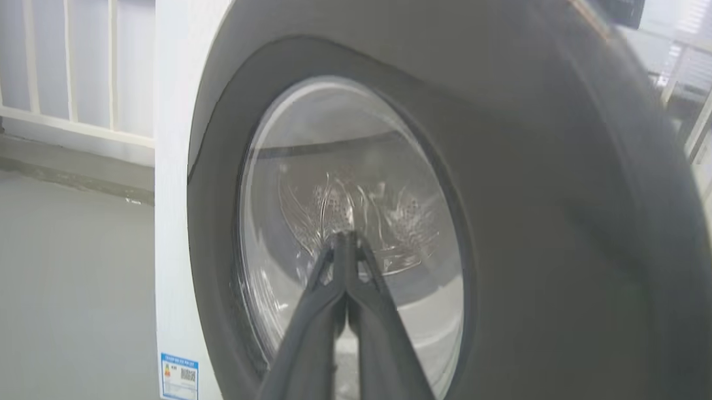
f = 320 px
Q: Can you tell how far pixel <48, 206> is from the camera?
[A] 38.0 cm
[B] 179.0 cm
[C] 63.7 cm
[D] 106.8 cm
A: D
Q: Determine whether pixel <80, 83> is positioned at a distance of less than 80 cm from the camera.
[A] Yes
[B] No
A: B
Q: Check whether the distance from the camera to pixel <78, 80> is below 50 cm.
[A] Yes
[B] No
A: B
Q: Estimate how far from the lens pixel <85, 241> is.
[A] 96.2 cm
[B] 9.4 cm
[C] 20.4 cm
[D] 44.3 cm
A: A
Q: How far is pixel <191, 385> from me, looking through this camera?
[A] 87.0 cm
[B] 55.4 cm
A: B
Q: hey which is further back, pixel <162, 169> or pixel <145, 378>
[A] pixel <162, 169>
[B] pixel <145, 378>
A: B
Q: need distance pixel <85, 241> to pixel <191, 385>
[A] 45.1 cm
[B] 70.5 cm
A: B
Q: Find the distance between pixel <145, 378> and pixel <48, 206>.
[A] 85.1 cm
[B] 152.8 cm
[C] 26.4 cm
[D] 47.4 cm
A: A
